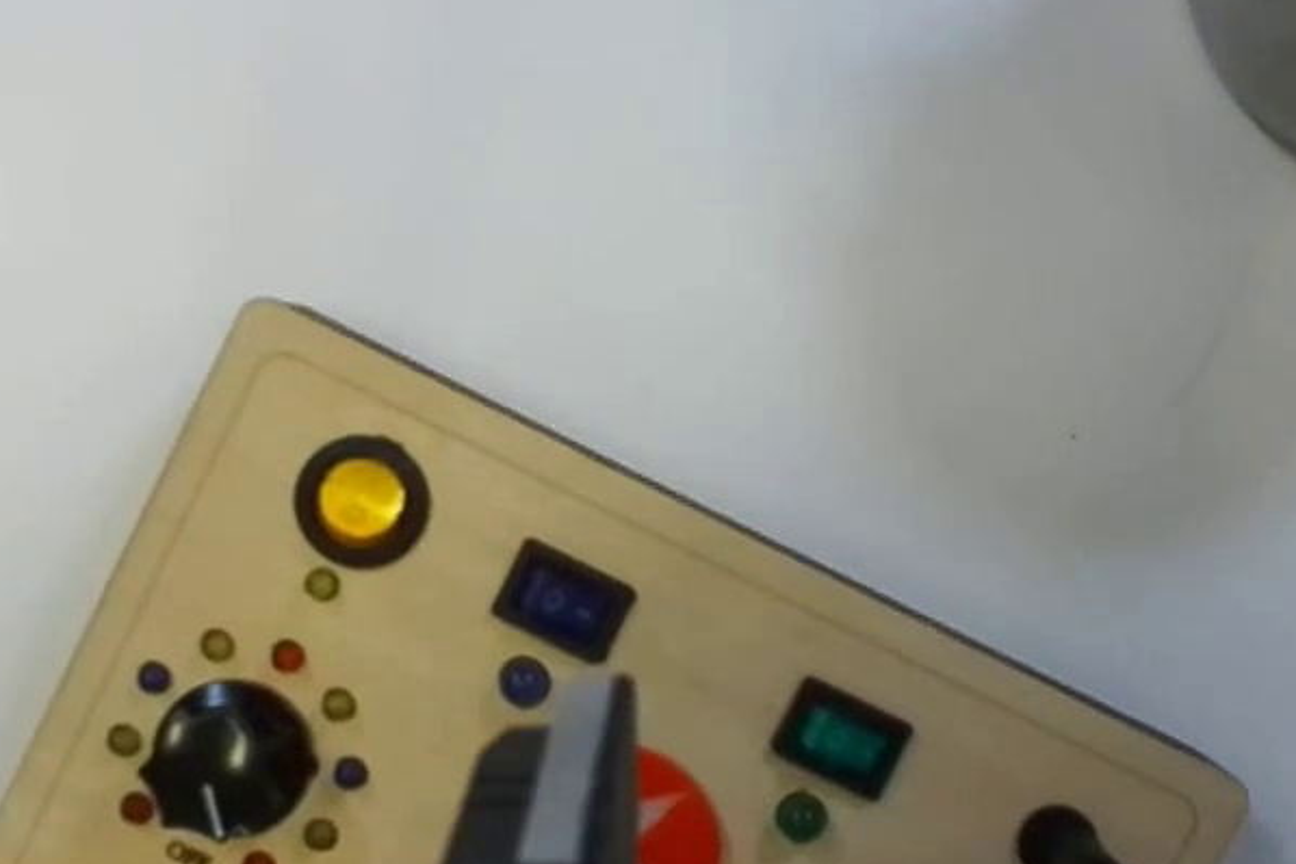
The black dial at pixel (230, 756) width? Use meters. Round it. 0.03 metres
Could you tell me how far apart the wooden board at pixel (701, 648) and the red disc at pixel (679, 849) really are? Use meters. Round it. 0.04 metres
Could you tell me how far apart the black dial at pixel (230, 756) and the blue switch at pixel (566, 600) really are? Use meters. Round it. 0.06 metres
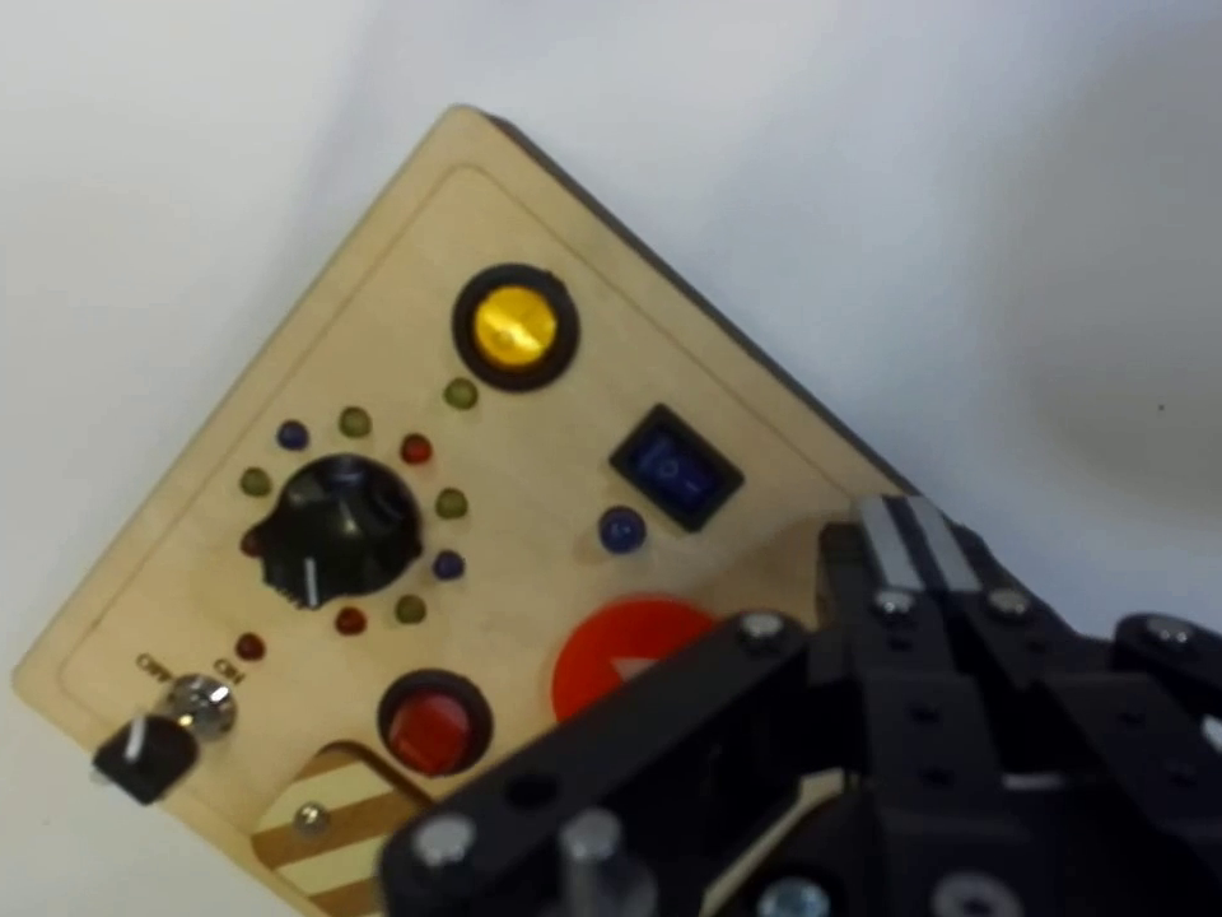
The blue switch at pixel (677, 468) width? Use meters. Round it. 0.02 metres
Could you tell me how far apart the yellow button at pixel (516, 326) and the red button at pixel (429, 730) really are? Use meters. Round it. 0.08 metres
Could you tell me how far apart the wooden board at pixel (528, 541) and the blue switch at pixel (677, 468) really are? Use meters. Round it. 0.03 metres
